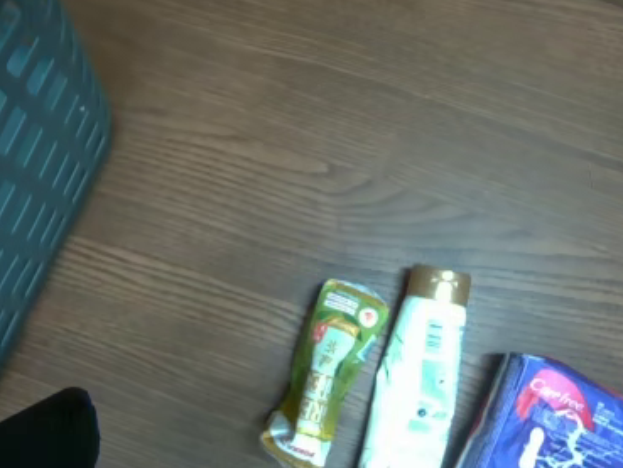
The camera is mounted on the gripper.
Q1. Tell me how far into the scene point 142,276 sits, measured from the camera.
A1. 45.8 centimeters

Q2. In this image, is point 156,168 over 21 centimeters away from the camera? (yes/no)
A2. yes

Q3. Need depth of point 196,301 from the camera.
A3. 45.3 centimeters

